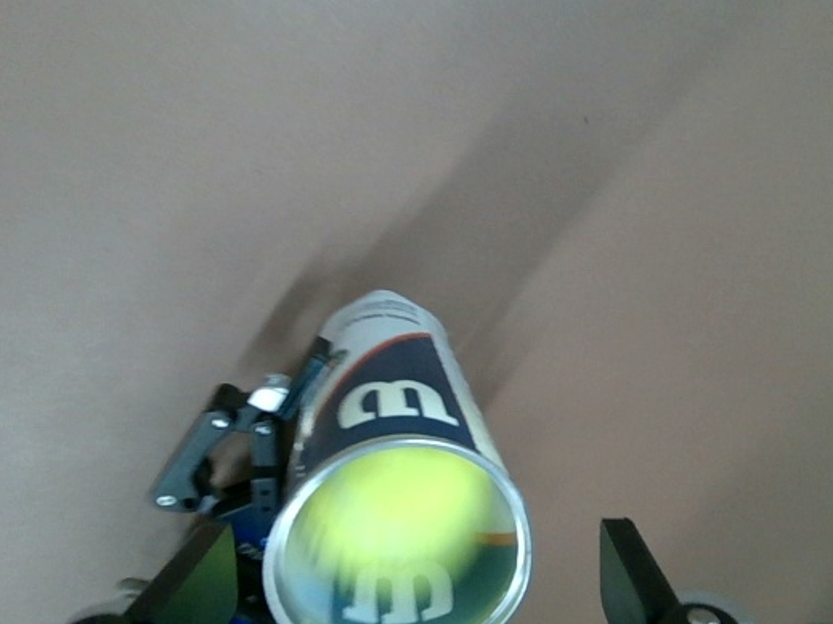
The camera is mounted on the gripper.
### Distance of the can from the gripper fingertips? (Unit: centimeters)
3.9 cm

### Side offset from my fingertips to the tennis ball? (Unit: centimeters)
Left 0.7 cm

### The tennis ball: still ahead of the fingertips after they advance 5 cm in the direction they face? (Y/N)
N

